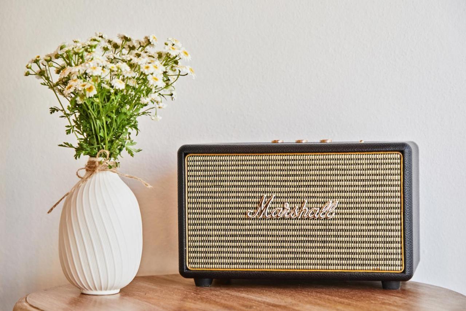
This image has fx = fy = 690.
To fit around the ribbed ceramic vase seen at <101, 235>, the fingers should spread 0.092 metres.
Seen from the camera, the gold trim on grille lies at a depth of 0.781 metres.
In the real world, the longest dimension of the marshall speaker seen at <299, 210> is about 0.268 metres.
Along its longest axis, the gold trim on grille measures 0.241 metres.
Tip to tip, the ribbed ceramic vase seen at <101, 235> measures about 0.151 metres.
